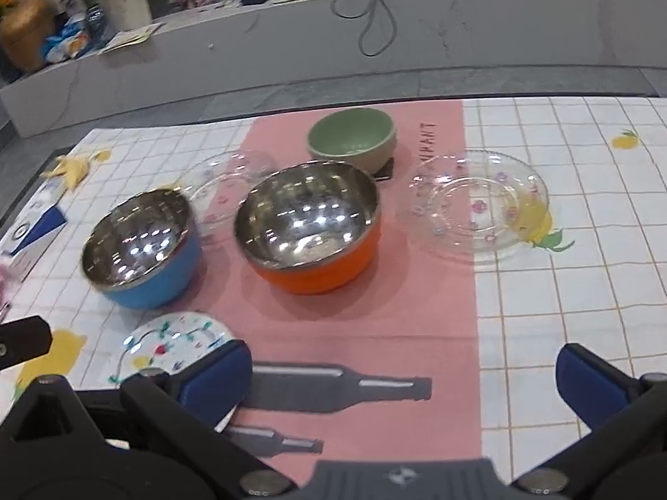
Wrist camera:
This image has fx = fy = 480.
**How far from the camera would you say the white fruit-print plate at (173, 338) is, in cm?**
39

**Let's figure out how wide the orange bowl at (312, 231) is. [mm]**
124

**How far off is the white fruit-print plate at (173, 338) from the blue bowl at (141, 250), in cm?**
10

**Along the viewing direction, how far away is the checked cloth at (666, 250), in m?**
0.40

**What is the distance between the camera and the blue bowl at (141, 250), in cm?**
43

